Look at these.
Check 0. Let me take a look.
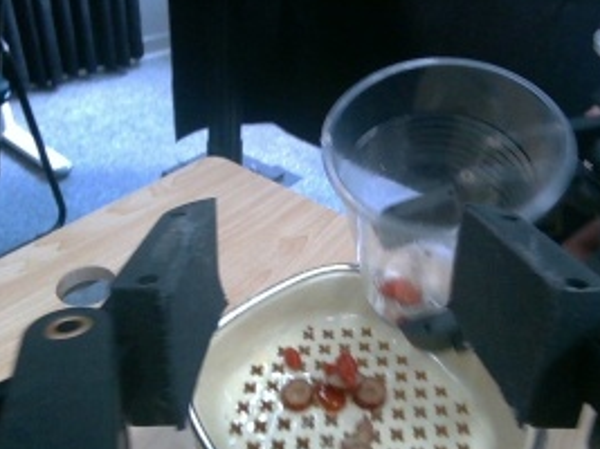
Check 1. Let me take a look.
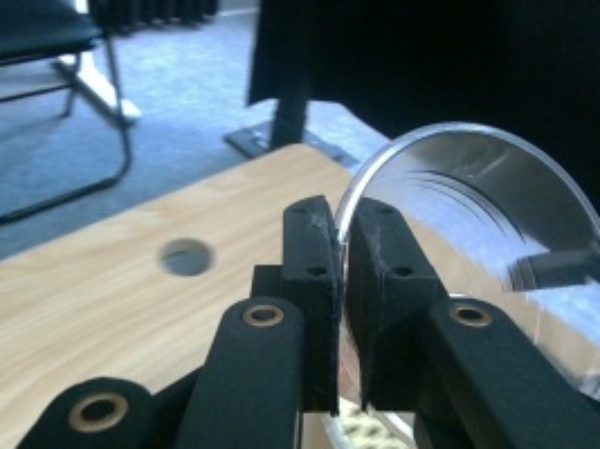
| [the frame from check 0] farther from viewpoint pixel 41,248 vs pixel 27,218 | pixel 27,218 |
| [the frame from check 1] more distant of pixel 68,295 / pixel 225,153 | pixel 225,153 |
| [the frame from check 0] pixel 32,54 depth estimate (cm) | 197.5 |
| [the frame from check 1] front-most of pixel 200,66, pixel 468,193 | pixel 468,193 |
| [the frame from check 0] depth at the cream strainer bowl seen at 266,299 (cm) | 25.8 |
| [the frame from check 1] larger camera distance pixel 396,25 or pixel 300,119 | pixel 300,119 |
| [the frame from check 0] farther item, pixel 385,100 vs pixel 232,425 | pixel 232,425 |
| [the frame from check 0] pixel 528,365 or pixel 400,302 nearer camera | pixel 528,365 |
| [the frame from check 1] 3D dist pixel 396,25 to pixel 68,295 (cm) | 123.9 |
